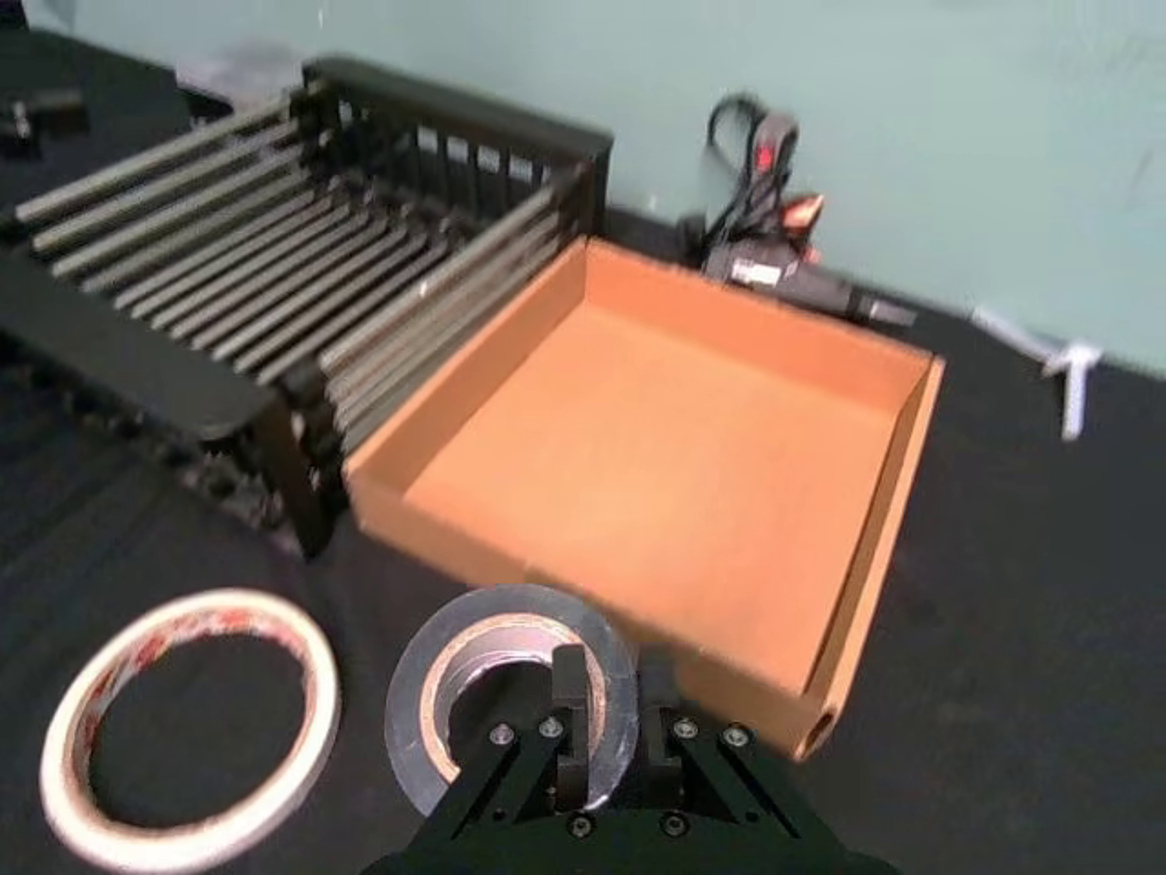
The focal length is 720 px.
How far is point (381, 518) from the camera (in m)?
0.293
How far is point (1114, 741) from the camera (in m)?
0.258
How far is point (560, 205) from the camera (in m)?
0.373
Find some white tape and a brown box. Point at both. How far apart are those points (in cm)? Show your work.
White tape: pixel (106, 843), depth ~ 21.1 cm
Brown box: pixel (675, 447), depth ~ 34.8 cm
Gap across the image ~ 21.9 cm
Depth gap = 34.8 - 21.1 = 13.7 cm
Distance = sqrt(gap across the image**2 + depth gap**2) = sqrt(21.9**2 + 13.7**2) = 25.8 cm
